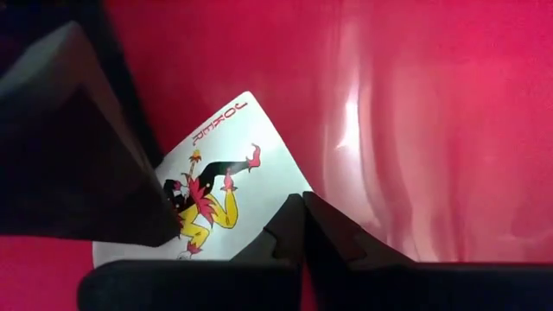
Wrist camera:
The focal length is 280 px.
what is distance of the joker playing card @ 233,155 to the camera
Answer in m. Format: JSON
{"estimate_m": 0.119}
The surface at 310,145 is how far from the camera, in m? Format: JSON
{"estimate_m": 0.113}
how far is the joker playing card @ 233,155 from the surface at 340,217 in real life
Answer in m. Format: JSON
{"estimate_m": 0.056}
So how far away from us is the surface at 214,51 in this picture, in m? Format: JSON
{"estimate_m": 0.130}
